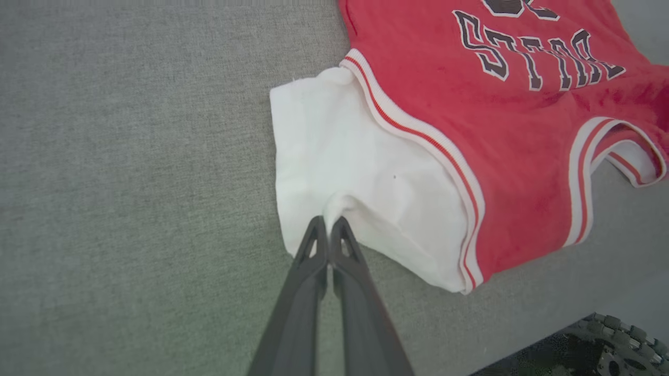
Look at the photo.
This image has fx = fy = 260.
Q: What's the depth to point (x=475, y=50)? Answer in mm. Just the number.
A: 178
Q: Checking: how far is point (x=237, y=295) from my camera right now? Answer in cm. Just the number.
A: 12
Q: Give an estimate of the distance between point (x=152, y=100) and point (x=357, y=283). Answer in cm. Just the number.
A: 14
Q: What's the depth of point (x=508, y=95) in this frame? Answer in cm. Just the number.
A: 17
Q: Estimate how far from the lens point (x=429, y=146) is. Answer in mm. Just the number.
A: 138
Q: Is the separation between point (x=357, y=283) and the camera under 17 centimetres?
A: yes
